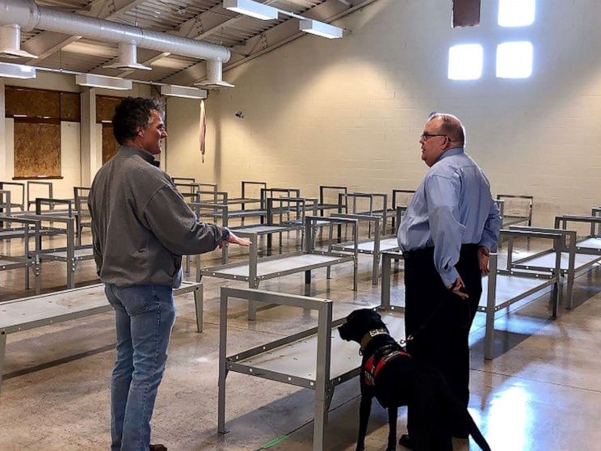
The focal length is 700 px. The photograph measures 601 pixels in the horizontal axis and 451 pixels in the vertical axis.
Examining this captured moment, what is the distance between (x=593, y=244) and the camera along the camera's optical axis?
24.7ft

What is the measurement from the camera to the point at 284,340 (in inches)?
136

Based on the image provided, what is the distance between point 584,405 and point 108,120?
13.3 meters

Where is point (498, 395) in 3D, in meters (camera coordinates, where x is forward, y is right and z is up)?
(3.66, 1.05, -0.90)

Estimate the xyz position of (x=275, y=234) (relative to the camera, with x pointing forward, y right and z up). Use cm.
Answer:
(1061, -37, -14)

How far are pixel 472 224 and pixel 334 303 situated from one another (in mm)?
2817

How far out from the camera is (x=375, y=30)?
12.7 m

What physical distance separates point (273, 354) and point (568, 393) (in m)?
1.67

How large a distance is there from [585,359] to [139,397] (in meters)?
3.04

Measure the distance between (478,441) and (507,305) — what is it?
226cm

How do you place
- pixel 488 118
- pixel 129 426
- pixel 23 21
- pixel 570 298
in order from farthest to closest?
pixel 488 118, pixel 23 21, pixel 570 298, pixel 129 426

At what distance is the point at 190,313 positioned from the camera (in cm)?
544

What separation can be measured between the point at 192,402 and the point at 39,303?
134 cm

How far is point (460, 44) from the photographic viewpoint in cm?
1180

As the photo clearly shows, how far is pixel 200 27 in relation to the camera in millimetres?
12442

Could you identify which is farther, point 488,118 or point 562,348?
point 488,118

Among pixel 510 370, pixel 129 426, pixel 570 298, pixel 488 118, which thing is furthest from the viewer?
pixel 488 118

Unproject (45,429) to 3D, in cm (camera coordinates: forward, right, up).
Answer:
(313, -113, -90)

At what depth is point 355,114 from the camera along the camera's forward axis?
42.6 ft

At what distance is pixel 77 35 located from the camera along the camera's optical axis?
33.5ft

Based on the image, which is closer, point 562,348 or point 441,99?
point 562,348

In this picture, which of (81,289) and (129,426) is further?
(81,289)

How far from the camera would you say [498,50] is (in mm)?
11450
